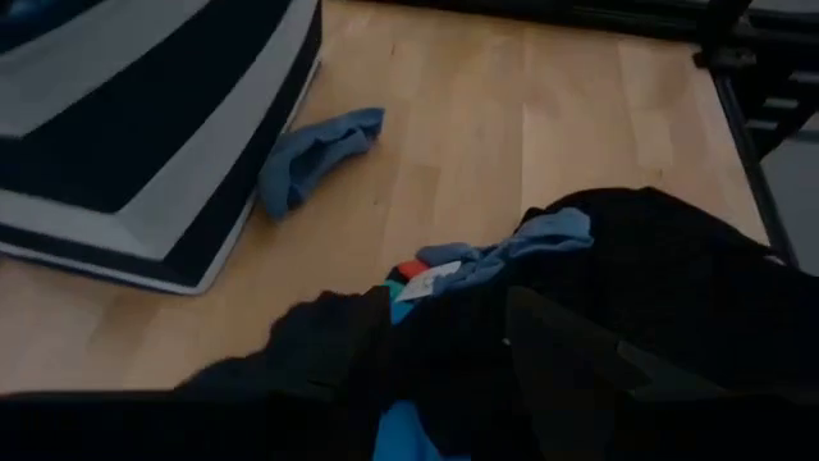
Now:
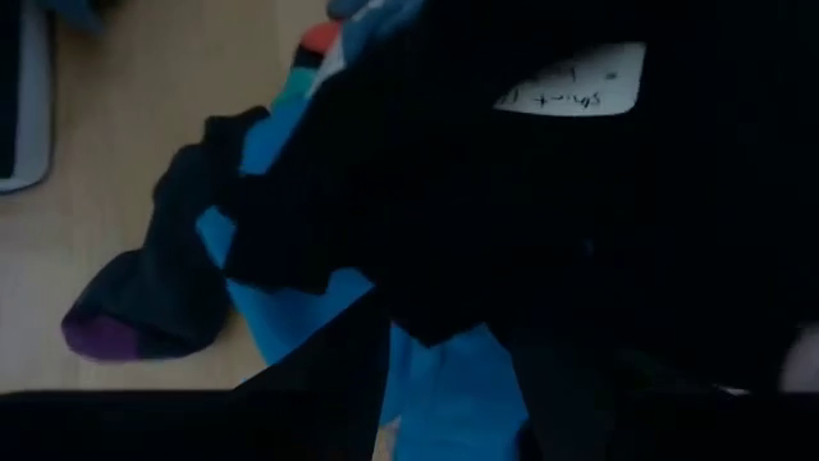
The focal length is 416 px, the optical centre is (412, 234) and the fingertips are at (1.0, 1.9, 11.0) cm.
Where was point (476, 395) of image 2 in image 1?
out of view
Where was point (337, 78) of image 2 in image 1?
[426, 306]
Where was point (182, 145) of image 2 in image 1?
[299, 300]
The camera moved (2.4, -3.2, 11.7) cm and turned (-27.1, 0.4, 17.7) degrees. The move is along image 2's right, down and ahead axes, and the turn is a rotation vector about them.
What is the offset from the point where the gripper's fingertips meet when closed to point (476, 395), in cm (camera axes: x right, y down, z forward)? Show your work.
Same point in image 1: out of view, so can't triangulate
Depth ≈ 12.3 cm
Right of the camera = (x - centre x) * depth / focal length = (476 - 412) * 12.3 / 416 = 1.9 cm
Down from the camera = (y - centre y) * depth / focal length = (395 - 234) * 12.3 / 416 = 4.8 cm
Offset = (right, down, depth) - fingertips = (1.9, 4.8, 12.3) - (1.0, 1.9, 11.0) = (0.9, 2.9, 1.3) cm
Between the fingers? no
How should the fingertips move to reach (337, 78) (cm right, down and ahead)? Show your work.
Same point in image 1: (426, 306)
Lens distortion: small
With the camera's turn undone = (426, 306) rotated by (27.1, -0.4, -17.7) degrees = (414, 100)
Parallax in x = 414 - 337 = 77 px
Pixels from centre = 414 - 412 = 2 px
Depth = (focal length * move right - pixels from centre * move ahead) / parallax = (416 * 2.4 - 2 * 11.7) / 77 = (998.4 - 23.4) / 77 = 975 / 77 = 12.7 cm
Right of the camera = (x - centre x) * depth / focal length = (337 - 412) * 12.7 / 416 = -2.3 cm
Down from the camera = (y - centre y) * depth / focal length = (78 - 234) * 12.7 / 416 = -4.8 cm
Offset = (right, down, depth) - fingertips = (-2.3, -4.8, 12.7) - (1.0, 1.9, 11.0) = (-3.3, -6.7, 1.7) cm
Between the fingers? no
